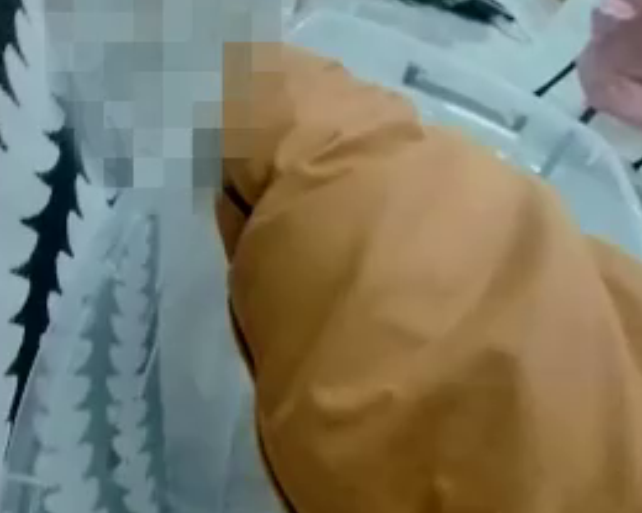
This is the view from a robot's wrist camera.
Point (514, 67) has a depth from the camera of 146.4 centimeters.
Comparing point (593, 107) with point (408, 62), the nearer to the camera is point (408, 62).
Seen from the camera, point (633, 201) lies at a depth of 35.8 centimeters.
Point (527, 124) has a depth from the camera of 46.7 centimeters.
